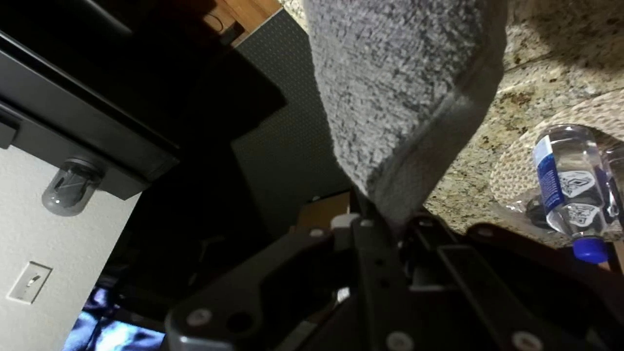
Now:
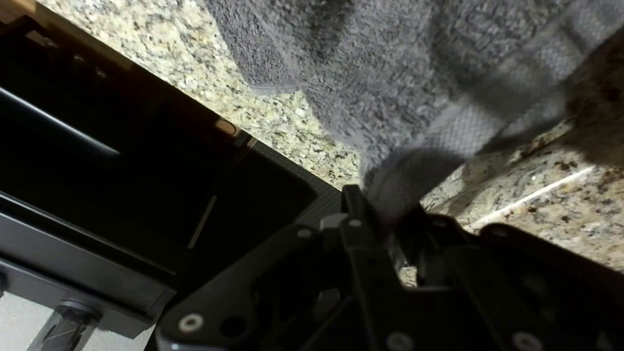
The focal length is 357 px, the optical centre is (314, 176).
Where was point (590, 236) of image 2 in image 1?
[492, 126]
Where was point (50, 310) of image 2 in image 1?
[53, 165]
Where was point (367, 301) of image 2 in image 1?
on the gripper
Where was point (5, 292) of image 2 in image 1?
[10, 146]
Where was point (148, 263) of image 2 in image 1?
[157, 135]
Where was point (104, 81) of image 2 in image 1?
out of view
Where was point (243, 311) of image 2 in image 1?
on the gripper
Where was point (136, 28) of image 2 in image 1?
out of view
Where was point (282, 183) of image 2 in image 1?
[255, 86]
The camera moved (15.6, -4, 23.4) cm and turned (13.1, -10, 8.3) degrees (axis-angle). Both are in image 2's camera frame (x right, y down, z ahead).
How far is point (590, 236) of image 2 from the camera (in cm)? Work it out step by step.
In image 1: (492, 126)
Lens distortion: small
With the camera's turn undone = (492, 126) rotated by (-13.1, 10, -8.3) degrees = (570, 175)
Shift in y = 175 − 236 = -61 px
Pixels from centre = 175 − 176 = -1 px
Depth = (focal length × move down − pixels from centre × move ahead) ÷ shift = (357 × (-4) − (-1) × 23.4) ÷ (-61) = (-1428 − (-23.4)) ÷ (-61) = -1404.6 ÷ (-61) = 23.0 cm
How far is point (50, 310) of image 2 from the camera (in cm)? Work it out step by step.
In image 1: (53, 165)
Lens distortion: small
With the camera's turn undone = (53, 165) rotated by (-13.1, 10, -8.3) degrees = (139, 276)
Shift in x = 139 − 50 = 89 px
Pixels from centre = 139 − 314 = -175 px
Depth = (focal length × move right − pixels from centre × move ahead) ÷ shift = (357 × 15.6 − (-175) × 23.4) ÷ 89 = (5569.2 − (-4095)) ÷ 89 = 9664.2 ÷ 89 = 108.6 cm
